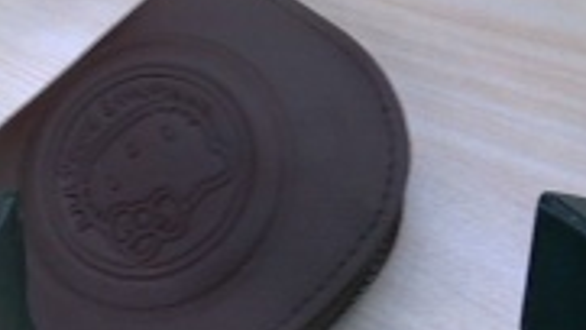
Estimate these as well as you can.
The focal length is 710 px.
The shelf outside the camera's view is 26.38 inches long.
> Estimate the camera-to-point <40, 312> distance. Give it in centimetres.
approximately 14.6cm
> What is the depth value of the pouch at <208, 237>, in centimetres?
approximately 14.6cm
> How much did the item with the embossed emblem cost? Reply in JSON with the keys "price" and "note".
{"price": null, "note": "The photo can't show what it cost."}
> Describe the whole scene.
A dark brown, leather-like case with rounded edges and stitching lies on a pale, wood-grained surface. A cartoon-like face with a bow is pressed into it inside a round border. Parts of the dark gripper show at the left and right edges of the photo.
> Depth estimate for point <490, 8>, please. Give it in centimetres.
approximately 18.7cm
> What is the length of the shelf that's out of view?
The shelf is 26.38 inches long.
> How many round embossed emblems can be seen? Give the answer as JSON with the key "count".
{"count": 1}
